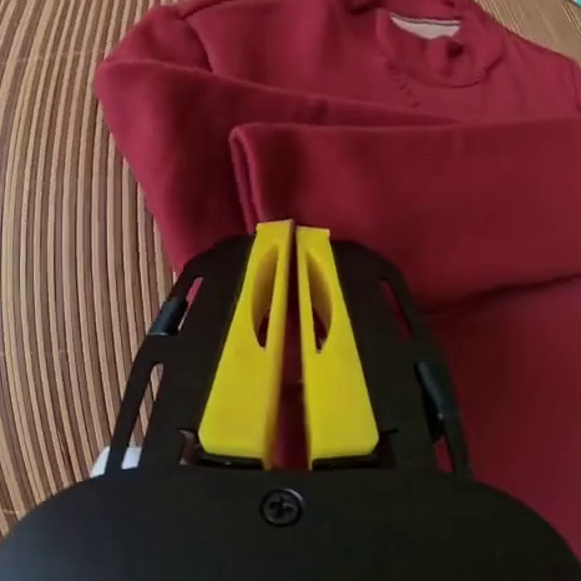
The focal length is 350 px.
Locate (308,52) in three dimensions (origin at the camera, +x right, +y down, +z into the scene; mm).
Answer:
(14, -188, 238)

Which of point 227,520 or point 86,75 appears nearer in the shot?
point 227,520

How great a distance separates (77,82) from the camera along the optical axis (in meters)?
0.202

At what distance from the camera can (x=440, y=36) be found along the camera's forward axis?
0.280 meters

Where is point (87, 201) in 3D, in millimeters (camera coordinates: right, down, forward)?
(-134, -54, 204)

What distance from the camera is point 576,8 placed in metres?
0.414

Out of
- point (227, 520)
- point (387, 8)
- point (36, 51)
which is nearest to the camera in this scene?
point (227, 520)

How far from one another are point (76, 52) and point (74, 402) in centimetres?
25.3

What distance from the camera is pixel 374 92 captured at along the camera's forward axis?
0.855 feet

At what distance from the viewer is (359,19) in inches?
10.26

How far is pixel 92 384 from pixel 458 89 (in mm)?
395

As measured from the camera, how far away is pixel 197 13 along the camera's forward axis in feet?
0.678

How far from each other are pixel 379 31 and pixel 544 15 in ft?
1.373

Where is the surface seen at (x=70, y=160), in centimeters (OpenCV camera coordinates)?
(-15.1, -8.3, 20.1)

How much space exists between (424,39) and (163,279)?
0.332 m

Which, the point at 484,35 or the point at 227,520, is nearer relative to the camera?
the point at 227,520

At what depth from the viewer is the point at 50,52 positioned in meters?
0.196

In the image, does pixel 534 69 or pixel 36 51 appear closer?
pixel 36 51

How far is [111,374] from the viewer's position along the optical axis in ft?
0.669

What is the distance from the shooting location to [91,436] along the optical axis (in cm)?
19.8

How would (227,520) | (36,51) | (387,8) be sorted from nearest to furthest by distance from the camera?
(227,520), (36,51), (387,8)

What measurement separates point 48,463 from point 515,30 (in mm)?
695

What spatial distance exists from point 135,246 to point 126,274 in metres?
0.019
